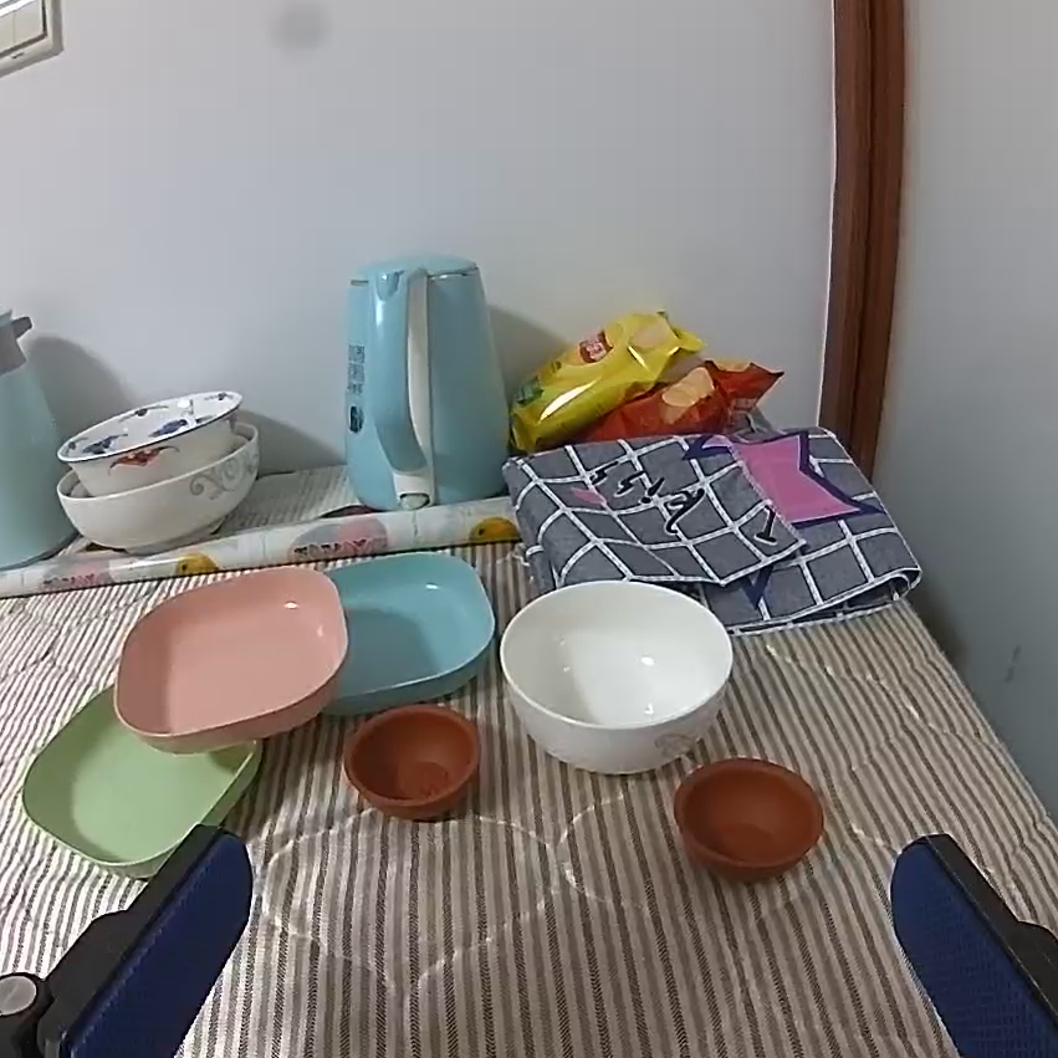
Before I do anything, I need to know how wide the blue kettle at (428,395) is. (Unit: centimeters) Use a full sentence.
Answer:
The true width of the blue kettle at (428,395) is 12.8 cm.
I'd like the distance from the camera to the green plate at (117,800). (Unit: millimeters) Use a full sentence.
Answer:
The range from the camera to the green plate at (117,800) is 383 mm.
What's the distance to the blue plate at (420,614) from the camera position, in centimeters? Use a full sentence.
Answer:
From where the picture was taken, the blue plate at (420,614) is about 51.5 cm away.
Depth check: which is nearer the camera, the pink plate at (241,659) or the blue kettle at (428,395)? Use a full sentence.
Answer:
Between the pink plate at (241,659) and the blue kettle at (428,395), the one closer to the camera is the pink plate.
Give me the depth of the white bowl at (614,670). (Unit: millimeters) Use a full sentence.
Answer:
The white bowl at (614,670) appears at a camera distance of 443 mm.
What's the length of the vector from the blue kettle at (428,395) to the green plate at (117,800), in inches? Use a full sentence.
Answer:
The estimated distance from the green plate at (117,800) to the blue kettle at (428,395) is 14.5 in.
